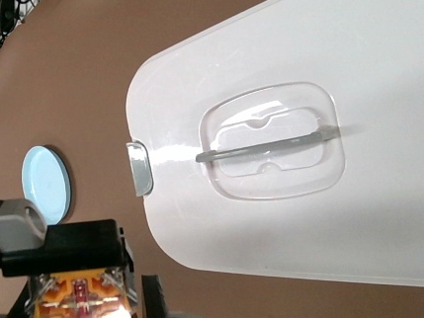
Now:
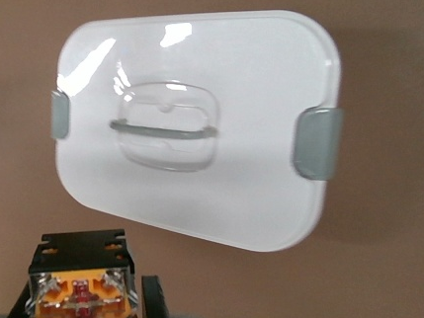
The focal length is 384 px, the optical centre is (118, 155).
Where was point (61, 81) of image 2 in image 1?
[133, 130]
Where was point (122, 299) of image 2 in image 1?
moved
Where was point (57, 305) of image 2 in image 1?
moved
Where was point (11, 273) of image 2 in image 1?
out of view
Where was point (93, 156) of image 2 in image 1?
[186, 204]
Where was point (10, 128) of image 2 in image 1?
[99, 204]
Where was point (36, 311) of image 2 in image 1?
on the gripper
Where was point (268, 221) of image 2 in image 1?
out of view
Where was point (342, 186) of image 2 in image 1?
out of view
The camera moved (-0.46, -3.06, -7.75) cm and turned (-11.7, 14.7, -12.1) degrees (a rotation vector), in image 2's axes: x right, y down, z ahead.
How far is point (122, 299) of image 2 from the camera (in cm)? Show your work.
In image 1: it moved, so can't triangulate
Estimated depth ~ 11.9 cm
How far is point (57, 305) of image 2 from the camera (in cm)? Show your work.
In image 1: it moved, so can't triangulate
Estimated depth ~ 12.0 cm
